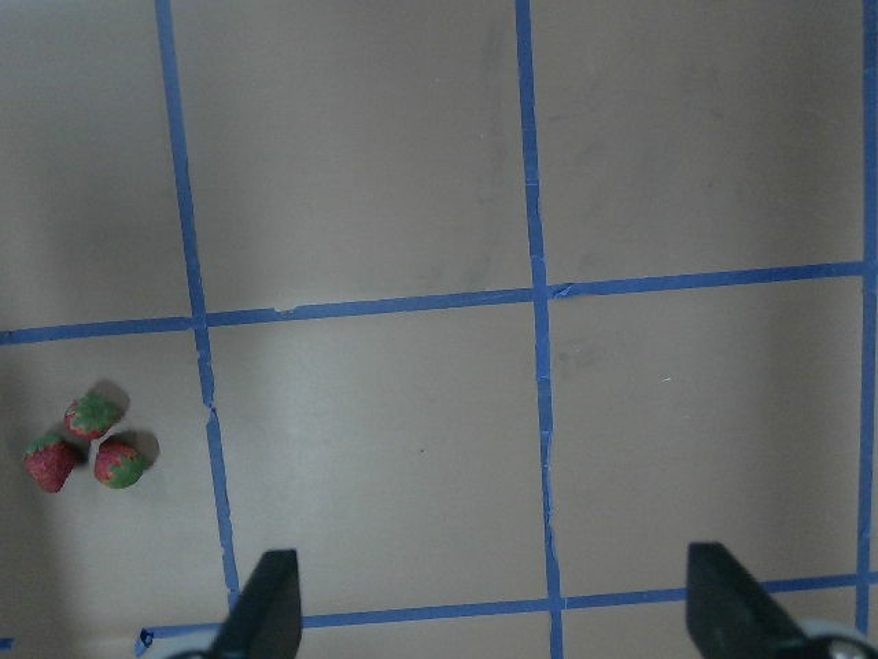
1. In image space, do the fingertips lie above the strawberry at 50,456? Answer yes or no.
No
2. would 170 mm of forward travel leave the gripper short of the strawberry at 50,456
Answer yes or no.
Yes
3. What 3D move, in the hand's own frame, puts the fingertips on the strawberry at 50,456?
Left by 288 mm / down by 59 mm / forward by 275 mm
